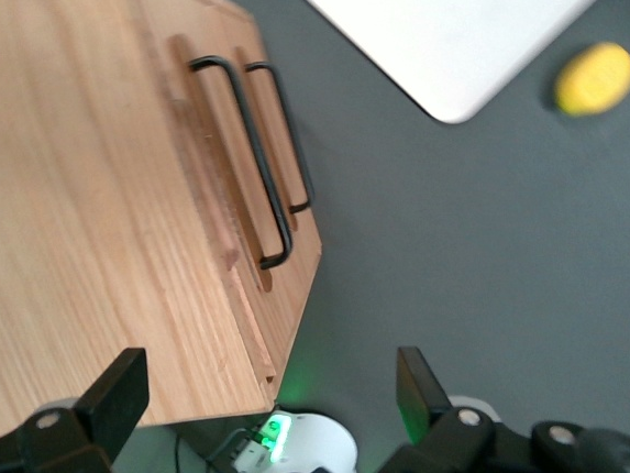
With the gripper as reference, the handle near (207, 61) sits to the left.
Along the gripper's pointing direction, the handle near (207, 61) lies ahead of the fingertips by 7.0 in.
